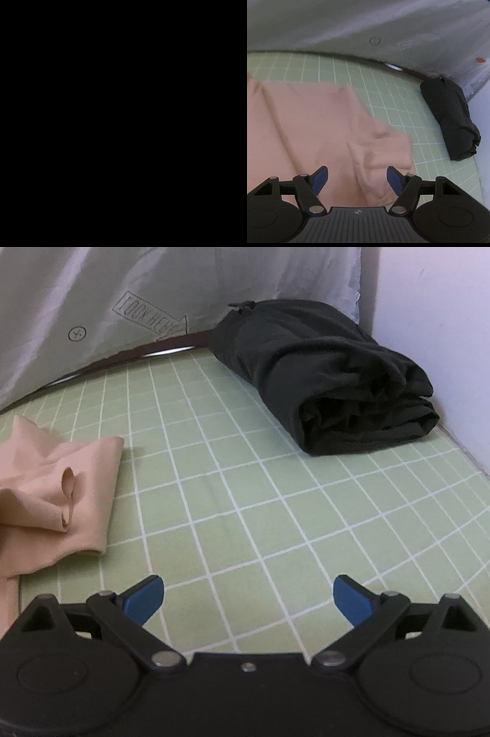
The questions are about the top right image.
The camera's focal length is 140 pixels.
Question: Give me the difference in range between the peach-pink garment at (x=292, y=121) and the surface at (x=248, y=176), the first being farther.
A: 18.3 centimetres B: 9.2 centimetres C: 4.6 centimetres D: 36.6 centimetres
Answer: B

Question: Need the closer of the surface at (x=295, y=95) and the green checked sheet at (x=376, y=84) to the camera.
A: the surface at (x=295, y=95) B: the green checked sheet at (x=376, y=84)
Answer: A

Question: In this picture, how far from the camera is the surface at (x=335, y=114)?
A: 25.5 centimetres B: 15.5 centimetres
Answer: A

